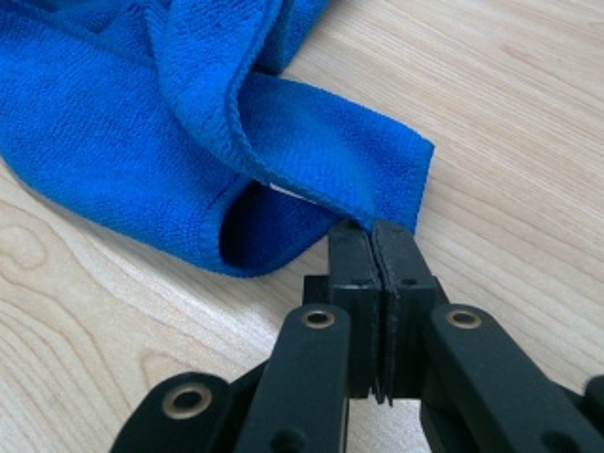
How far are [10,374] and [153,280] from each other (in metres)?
0.05

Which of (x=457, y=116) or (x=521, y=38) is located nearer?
(x=457, y=116)

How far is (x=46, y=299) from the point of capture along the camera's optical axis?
0.471 ft

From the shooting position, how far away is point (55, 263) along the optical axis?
0.15 meters

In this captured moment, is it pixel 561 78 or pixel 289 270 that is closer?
pixel 289 270

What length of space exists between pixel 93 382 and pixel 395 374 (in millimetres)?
98

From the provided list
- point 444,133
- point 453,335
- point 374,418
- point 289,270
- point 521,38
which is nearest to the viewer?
point 453,335

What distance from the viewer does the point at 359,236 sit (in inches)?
4.07

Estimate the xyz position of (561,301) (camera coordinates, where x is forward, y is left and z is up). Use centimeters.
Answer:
(13.7, -9.1, -2.6)

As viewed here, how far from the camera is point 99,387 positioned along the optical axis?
0.13 metres

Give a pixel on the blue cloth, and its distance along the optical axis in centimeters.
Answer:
[117,142], 16.4 centimeters

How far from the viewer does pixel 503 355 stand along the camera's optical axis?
0.191 feet

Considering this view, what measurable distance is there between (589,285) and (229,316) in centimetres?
12.7

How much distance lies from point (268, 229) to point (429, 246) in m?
0.06

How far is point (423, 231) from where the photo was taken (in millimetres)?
153

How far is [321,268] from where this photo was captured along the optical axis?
14.1 centimetres

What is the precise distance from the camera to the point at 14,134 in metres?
0.17

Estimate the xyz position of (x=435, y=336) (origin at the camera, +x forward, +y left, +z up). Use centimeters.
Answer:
(6.6, -2.2, -1.8)
